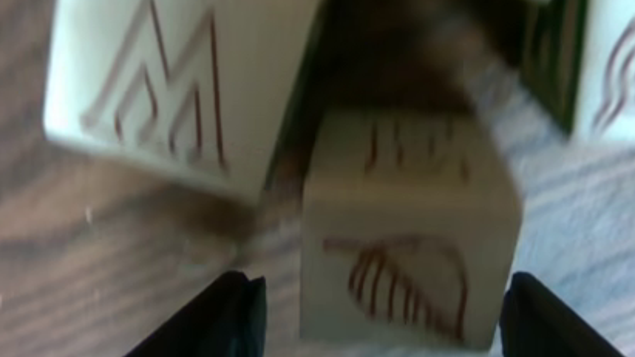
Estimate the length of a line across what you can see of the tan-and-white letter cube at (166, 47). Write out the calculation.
Real size ≈ 3.0 cm
Edges: (56, 12), (293, 87)
Apparent size = √((293 − 56)² + (87 − 12)²) = 249 px
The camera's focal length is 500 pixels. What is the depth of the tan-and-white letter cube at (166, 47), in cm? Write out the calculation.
Depth = focal length × real size / apparent size = 500 × 3.0 / 249 = 6.0 cm
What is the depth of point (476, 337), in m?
0.077
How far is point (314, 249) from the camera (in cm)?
7.3
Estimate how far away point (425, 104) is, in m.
0.095
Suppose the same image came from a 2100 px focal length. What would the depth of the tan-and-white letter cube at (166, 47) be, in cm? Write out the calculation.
Depth = focal length × real size / apparent size = 2100 × 3.0 / 249 = 25.3 cm
